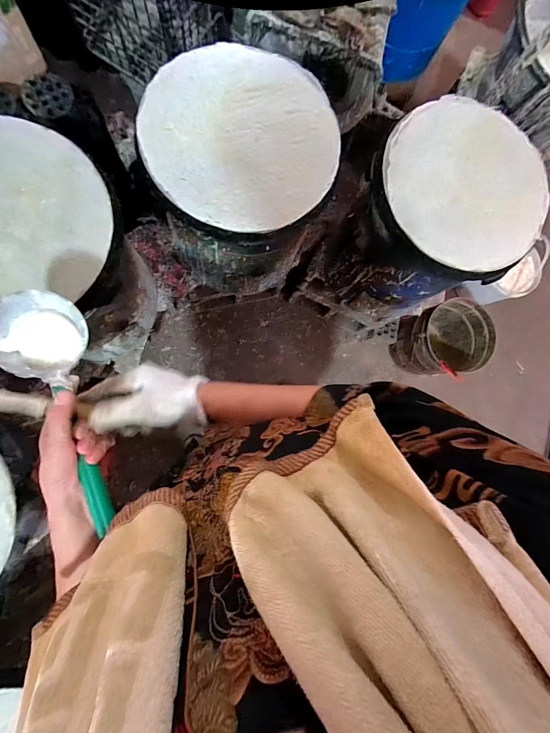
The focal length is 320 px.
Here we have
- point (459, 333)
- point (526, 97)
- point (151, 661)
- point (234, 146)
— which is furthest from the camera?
point (459, 333)

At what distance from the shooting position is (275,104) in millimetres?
632

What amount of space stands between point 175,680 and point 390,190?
77.0 cm

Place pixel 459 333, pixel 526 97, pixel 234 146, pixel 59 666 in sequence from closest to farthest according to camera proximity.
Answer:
pixel 59 666, pixel 234 146, pixel 526 97, pixel 459 333

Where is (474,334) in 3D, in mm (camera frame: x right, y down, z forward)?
(797, -129, 1291)

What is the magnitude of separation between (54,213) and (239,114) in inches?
15.18

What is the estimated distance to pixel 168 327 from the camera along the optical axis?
4.688ft

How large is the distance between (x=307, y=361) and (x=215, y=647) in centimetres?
131.6

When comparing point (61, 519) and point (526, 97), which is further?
point (526, 97)

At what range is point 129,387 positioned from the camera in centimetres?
35.8

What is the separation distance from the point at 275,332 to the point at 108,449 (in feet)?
3.740

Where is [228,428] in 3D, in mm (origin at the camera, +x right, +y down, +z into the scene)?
(-51, 68, 356)

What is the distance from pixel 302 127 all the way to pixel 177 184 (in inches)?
10.87

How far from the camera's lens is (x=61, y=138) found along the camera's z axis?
569mm

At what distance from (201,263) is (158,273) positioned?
0.630ft

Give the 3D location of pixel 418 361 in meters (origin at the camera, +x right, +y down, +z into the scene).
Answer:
(0.564, -0.018, 1.272)

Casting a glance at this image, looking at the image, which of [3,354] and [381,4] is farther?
[381,4]

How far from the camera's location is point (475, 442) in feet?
0.720

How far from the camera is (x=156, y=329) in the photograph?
1404 millimetres

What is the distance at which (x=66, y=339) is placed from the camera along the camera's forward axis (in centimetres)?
43.2

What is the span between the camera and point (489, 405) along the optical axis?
1.493 m

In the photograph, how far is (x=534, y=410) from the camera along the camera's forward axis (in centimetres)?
148.8

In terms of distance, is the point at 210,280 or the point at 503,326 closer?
the point at 210,280
